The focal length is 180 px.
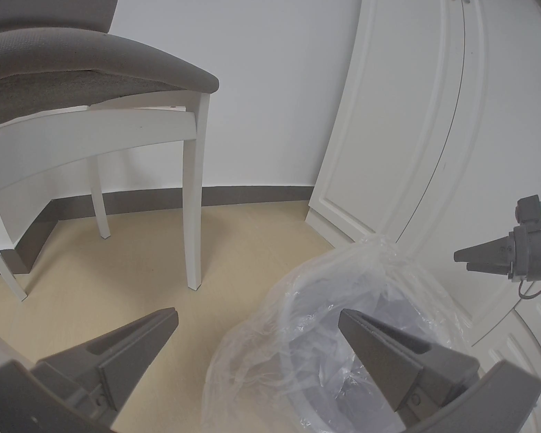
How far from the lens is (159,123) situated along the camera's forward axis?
16.5 cm

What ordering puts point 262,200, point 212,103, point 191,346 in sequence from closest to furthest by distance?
point 191,346 → point 212,103 → point 262,200

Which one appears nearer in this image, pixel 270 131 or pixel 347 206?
pixel 347 206

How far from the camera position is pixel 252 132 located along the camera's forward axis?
0.701 metres

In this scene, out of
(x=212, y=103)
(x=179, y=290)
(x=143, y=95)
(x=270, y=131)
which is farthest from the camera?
(x=270, y=131)

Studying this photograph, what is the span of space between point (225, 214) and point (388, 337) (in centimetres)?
73.2

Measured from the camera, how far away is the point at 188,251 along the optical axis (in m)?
0.344

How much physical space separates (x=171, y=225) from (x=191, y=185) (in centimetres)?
40.4

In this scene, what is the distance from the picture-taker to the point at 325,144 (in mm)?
930

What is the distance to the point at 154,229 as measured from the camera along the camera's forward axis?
1.809ft

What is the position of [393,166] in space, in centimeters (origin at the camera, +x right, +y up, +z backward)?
(37.4, 15.4, -48.0)

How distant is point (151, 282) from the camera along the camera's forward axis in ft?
1.233

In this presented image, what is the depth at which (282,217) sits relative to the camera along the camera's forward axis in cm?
83.7

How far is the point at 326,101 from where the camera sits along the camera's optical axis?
0.782m

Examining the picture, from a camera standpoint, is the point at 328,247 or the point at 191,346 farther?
the point at 328,247

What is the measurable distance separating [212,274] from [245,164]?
0.497m

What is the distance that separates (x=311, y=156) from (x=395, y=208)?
0.553m

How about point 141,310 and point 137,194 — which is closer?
point 141,310

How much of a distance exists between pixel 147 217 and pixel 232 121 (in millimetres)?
497

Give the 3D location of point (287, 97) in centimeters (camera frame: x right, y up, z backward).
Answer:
(7.7, 50.8, -68.4)

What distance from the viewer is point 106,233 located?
17.29 inches

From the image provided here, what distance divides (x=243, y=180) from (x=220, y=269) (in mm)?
450

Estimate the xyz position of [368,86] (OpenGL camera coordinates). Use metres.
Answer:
(0.342, 0.443, -0.494)
